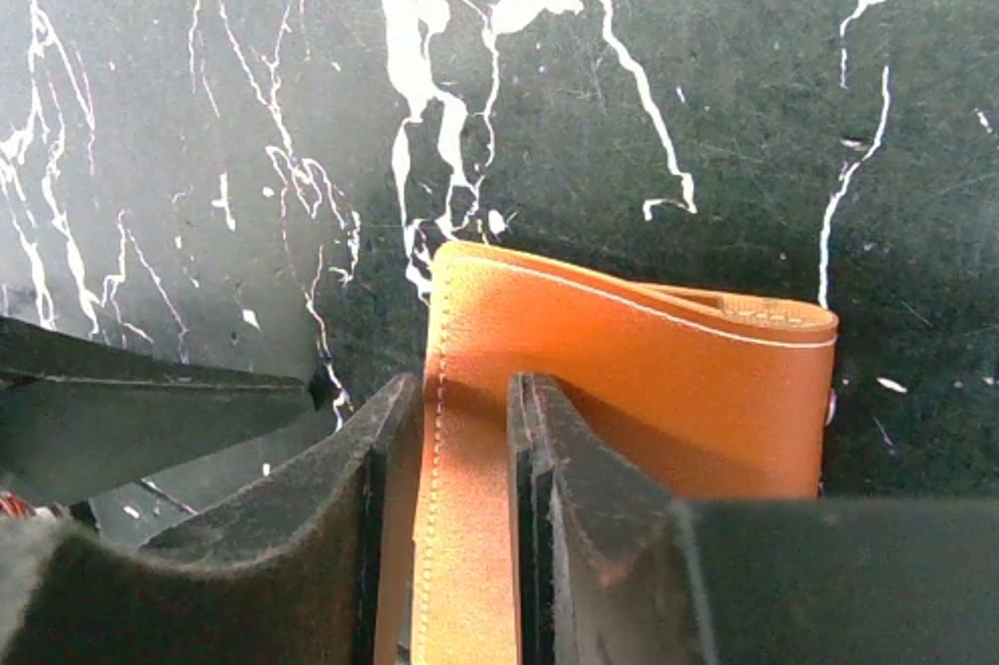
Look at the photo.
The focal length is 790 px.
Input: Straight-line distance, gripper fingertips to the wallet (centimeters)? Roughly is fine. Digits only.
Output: 5
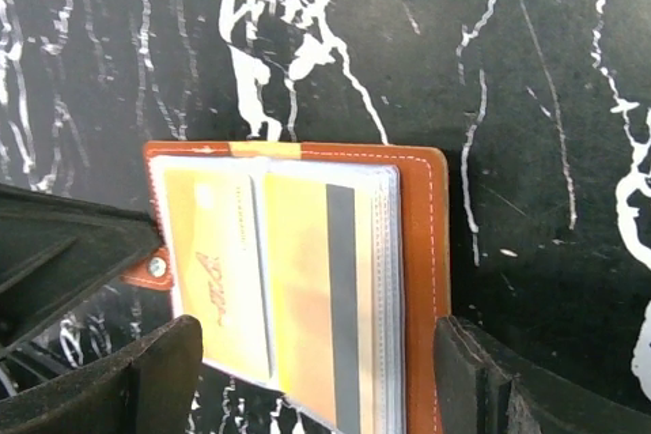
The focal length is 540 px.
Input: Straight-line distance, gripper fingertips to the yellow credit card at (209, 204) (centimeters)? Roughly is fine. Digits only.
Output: 8
